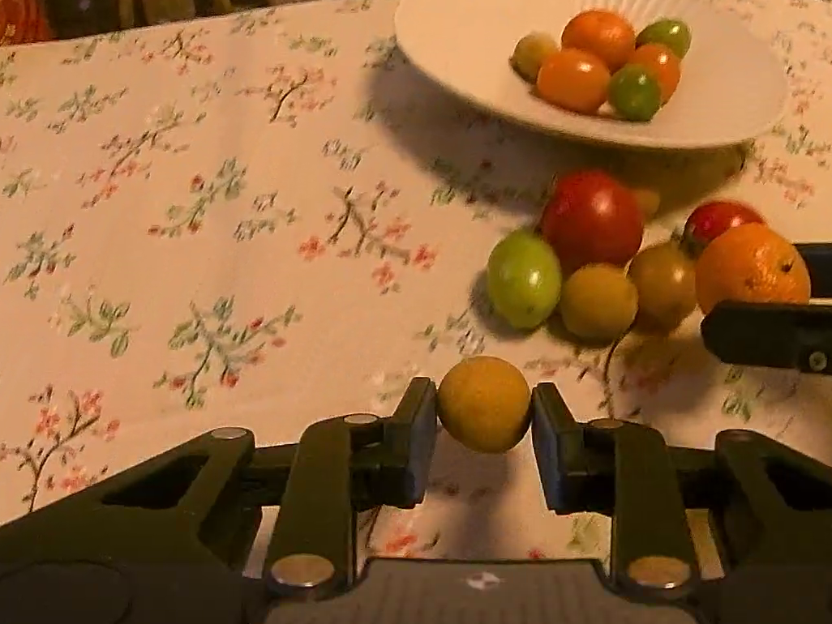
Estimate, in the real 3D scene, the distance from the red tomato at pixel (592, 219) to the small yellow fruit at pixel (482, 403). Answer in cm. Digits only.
10.0
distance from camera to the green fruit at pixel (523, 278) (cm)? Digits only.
20.5
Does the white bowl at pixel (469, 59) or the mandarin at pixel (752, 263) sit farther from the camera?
white bowl
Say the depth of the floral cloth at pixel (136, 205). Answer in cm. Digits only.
24.0
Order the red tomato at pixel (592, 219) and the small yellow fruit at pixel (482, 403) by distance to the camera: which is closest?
small yellow fruit
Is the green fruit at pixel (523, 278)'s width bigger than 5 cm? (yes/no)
no
